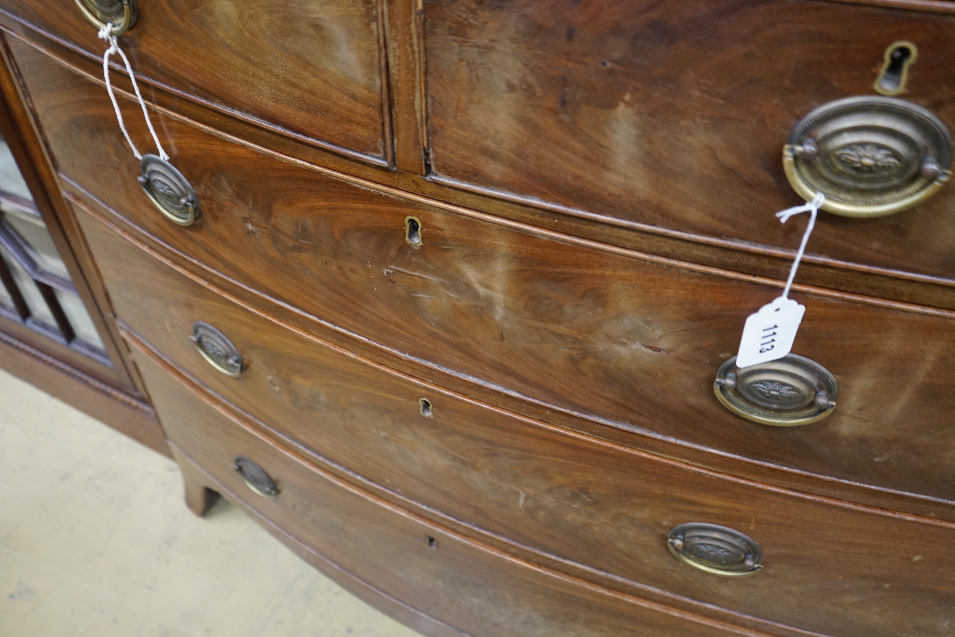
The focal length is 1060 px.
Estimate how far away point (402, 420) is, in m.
0.792
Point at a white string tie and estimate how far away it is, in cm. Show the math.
Pixel: (136, 87)
Opposite edges: (102, 28), (162, 158)
Size in the image = sqrt((162 - 102)**2 + (158 - 28)**2) = 143 px
Actual size ~ 9.2 cm
Distance from the camera = focal length * actual size / size in the image = 1060 * 9.2 / 143 = 68.2 cm
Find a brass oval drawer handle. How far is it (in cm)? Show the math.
Pixel: (868, 155)
Opposite edges: (782, 158), (950, 153)
Size in the image = sqrt((950 - 782)**2 + (158 - 153)**2) = 168 px
Actual size ~ 8.1 cm
Distance from the camera = focal length * actual size / size in the image = 1060 * 8.1 / 168 = 51.1 cm
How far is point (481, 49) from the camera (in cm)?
55.0
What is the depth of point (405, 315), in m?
0.713
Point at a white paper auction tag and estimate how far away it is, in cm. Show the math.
Pixel: (782, 310)
Opposite edges: (757, 363), (816, 193)
Size in the image = sqrt((816 - 757)**2 + (363 - 193)**2) = 180 px
Actual size ~ 9.9 cm
Distance from the camera = focal length * actual size / size in the image = 1060 * 9.9 / 180 = 58.3 cm
